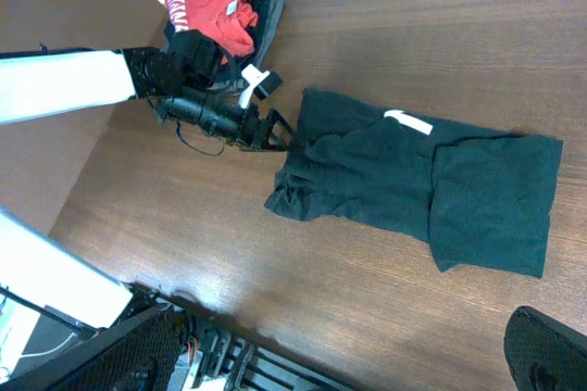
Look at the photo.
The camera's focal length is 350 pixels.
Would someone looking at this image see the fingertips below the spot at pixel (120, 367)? no
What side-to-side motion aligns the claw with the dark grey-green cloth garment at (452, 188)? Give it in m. right: 0.144 metres
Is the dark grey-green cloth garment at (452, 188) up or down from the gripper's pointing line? down
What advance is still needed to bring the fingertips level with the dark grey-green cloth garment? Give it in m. 0.359 metres
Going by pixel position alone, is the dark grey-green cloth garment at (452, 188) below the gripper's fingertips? no
